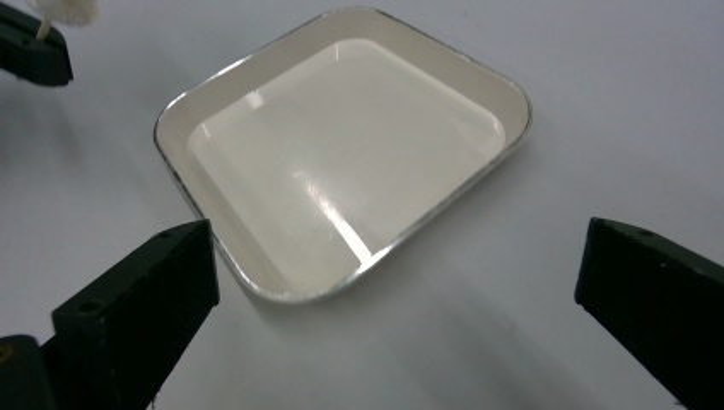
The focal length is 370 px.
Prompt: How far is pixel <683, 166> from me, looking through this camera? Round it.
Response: 6 in

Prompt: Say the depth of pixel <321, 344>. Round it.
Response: 6 in

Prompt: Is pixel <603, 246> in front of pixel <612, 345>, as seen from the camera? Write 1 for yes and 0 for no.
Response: 1

